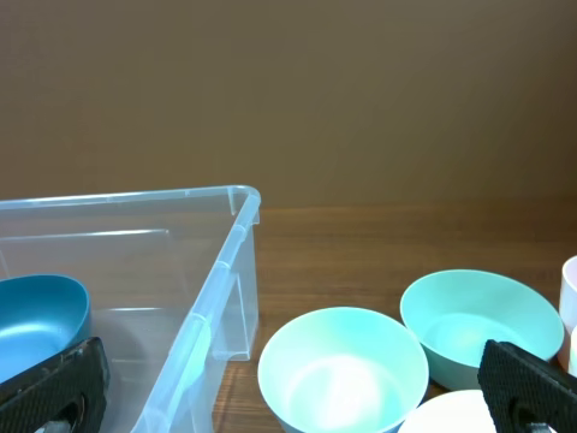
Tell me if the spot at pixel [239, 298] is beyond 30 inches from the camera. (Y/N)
N
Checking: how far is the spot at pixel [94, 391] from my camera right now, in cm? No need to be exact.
9 centimeters
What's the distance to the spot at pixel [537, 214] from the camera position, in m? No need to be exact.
0.54 meters
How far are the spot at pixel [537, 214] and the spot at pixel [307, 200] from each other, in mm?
339 millimeters
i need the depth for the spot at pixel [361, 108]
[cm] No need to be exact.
56 centimeters
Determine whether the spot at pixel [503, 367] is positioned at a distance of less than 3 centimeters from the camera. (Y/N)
N
